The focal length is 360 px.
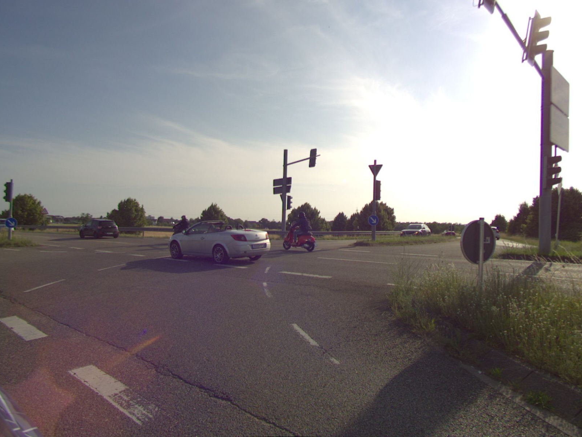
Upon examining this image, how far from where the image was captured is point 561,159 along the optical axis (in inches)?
494

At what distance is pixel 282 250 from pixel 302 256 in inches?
127

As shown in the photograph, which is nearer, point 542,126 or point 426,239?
point 542,126

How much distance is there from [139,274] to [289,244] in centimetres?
451

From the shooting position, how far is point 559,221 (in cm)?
4738

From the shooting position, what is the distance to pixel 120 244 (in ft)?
74.0

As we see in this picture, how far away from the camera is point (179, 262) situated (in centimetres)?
1260

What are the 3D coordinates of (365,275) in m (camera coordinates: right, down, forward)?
(1.87, 1.40, 9.14)

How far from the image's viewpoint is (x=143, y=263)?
1229 cm

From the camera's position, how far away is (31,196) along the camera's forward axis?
179ft

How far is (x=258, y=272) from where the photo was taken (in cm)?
982

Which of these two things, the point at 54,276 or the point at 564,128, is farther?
the point at 564,128

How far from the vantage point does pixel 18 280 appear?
8.95 m

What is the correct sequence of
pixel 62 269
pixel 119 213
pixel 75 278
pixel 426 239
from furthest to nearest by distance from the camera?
pixel 119 213 > pixel 426 239 > pixel 62 269 > pixel 75 278

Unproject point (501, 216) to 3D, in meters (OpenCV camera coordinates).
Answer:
(46.29, -0.42, 80.34)

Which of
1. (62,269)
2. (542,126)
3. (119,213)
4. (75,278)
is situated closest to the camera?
(75,278)

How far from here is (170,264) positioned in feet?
40.0

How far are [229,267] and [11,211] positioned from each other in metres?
57.0

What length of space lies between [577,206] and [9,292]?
5773 cm

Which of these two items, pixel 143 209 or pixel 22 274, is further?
pixel 143 209

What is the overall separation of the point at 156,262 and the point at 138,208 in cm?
4175

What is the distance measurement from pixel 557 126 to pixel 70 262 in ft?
59.9

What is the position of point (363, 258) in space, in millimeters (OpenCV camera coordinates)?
(2714, 1440, 13529)
